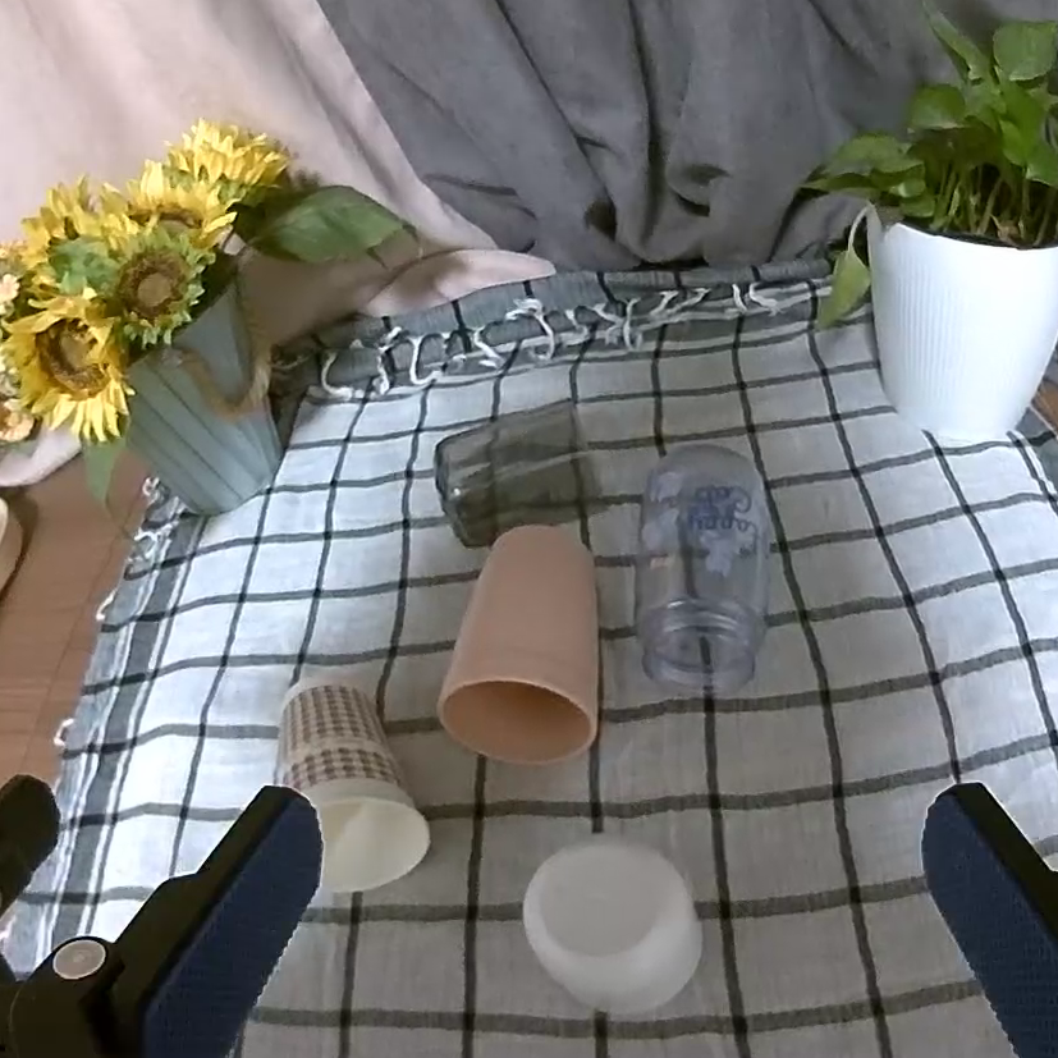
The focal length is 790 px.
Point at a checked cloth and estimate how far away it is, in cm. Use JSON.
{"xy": [866, 846], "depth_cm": 33.3}
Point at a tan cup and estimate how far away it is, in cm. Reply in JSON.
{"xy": [523, 647], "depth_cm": 35.5}
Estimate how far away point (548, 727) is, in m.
0.390
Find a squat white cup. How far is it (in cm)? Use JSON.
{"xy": [613, 923], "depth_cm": 26.4}
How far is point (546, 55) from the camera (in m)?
0.462
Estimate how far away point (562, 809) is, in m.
0.371
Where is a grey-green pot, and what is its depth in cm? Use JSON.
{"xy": [201, 424], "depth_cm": 49.8}
